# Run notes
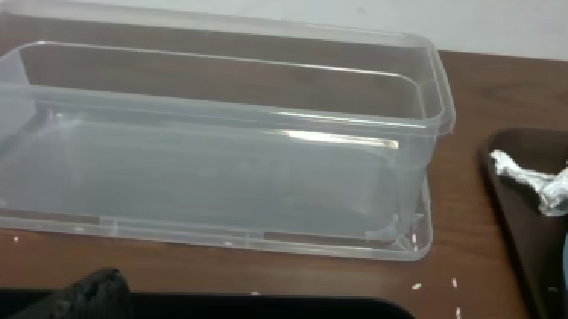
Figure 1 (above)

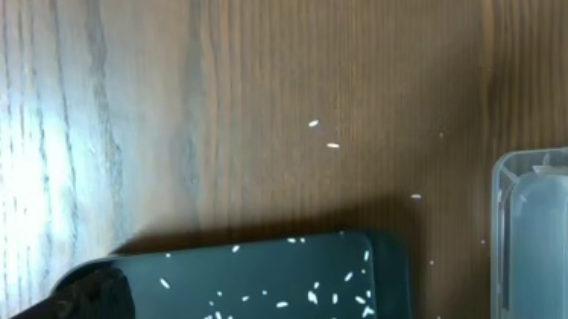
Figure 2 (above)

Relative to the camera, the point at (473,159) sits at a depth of 12.9 in.
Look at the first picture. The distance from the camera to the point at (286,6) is 22.5 in.
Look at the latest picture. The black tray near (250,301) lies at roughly 12.4 in from the camera.
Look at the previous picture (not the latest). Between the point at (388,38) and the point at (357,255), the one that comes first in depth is the point at (357,255).
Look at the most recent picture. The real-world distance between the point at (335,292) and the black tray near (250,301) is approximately 2.1 in.
